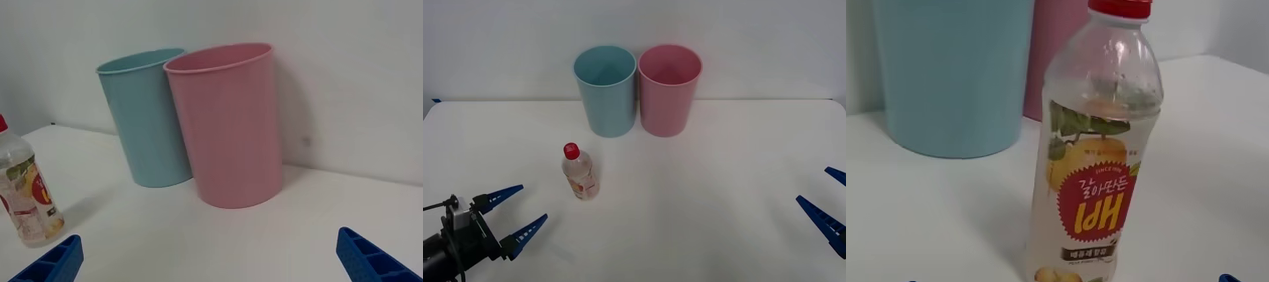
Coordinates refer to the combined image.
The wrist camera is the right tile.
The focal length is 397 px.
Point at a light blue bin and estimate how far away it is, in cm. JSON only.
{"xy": [949, 26], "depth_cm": 34.3}
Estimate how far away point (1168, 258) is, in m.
0.330
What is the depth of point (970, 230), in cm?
32.7
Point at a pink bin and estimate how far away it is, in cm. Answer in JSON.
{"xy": [1075, 5], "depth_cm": 43.8}
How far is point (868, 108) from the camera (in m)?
0.479
